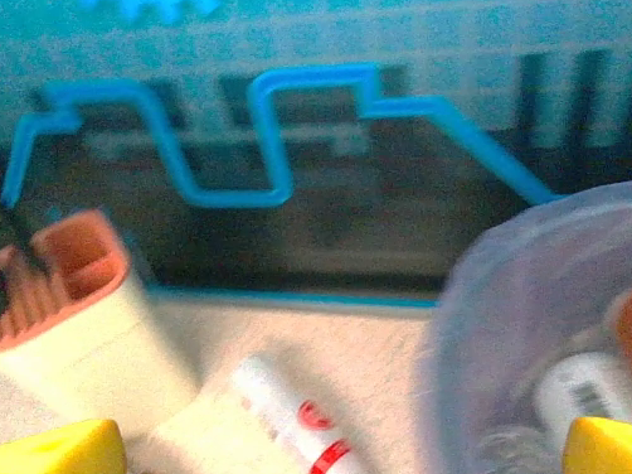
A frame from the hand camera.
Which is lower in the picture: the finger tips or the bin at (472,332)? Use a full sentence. In the picture, the finger tips appear lower than the bin at (472,332).
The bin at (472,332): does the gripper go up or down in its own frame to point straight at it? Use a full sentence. In the gripper frame, pointing straight at the bin at (472,332) requires the gripper to move down.
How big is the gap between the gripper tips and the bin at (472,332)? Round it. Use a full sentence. The gap between the jaw tips and the bin at (472,332) is about 17 cm.
